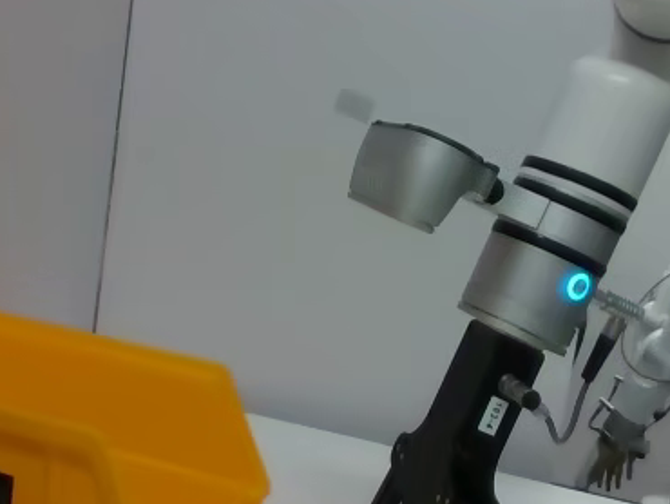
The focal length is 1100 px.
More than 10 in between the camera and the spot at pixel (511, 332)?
yes
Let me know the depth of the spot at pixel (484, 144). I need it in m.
0.874 m
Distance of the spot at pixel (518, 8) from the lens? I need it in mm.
854 mm
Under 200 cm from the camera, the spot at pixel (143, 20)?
yes
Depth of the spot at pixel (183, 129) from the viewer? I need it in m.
0.920 m
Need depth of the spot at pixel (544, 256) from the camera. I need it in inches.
20.5 in
